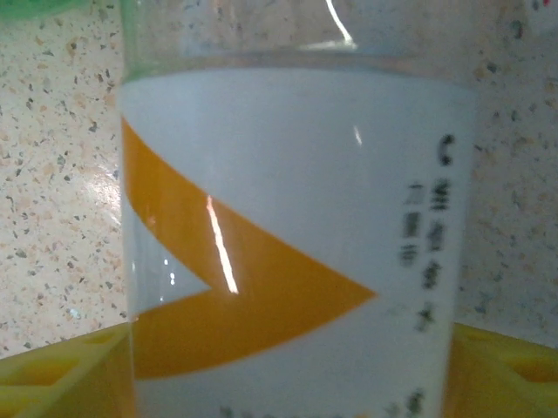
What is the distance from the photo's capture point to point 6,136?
11.8 cm

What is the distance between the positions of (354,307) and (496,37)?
0.09m

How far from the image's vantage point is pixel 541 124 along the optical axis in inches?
3.70

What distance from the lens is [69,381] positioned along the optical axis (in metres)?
0.06

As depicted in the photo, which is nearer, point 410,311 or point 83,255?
point 410,311

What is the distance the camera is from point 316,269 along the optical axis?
4.2cm

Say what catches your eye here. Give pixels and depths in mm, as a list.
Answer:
- speckled tabletop (52, 174): 119 mm
- white-and-orange-labelled bottle (296, 218): 42 mm

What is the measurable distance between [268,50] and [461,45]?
0.176 ft

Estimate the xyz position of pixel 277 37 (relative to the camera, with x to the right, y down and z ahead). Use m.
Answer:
(-0.001, -0.051, 0.099)

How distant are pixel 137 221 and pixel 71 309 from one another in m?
0.10

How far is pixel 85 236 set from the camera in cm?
12.2

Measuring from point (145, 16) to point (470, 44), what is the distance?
3.74 inches

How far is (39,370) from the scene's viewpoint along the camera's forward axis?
0.231 feet

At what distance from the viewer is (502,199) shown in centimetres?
9.9

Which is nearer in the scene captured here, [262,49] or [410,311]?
[410,311]

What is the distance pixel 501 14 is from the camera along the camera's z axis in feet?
0.29

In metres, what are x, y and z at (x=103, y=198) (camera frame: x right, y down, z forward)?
(-0.061, -0.005, 0.118)

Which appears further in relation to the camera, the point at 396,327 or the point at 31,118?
the point at 31,118
